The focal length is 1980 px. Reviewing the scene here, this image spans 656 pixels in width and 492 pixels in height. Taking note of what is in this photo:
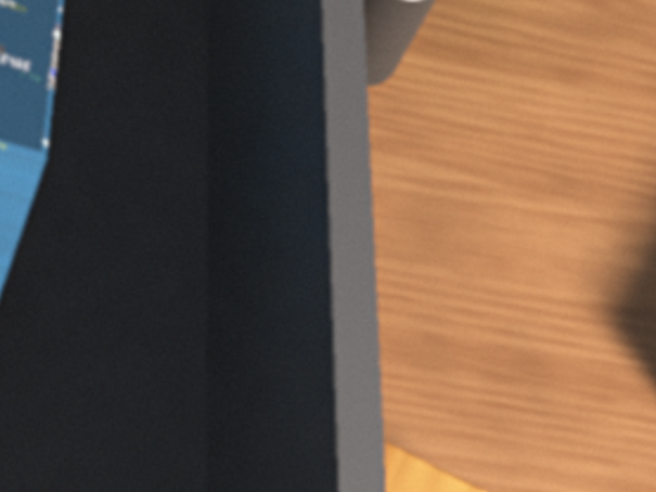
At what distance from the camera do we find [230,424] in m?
0.506

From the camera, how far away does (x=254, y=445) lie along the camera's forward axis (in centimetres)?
47.9

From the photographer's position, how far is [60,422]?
52.2 cm

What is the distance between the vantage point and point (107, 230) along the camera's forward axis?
21.80 inches

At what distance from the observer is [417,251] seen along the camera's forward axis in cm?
58.4

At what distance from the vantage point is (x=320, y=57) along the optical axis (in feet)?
1.508
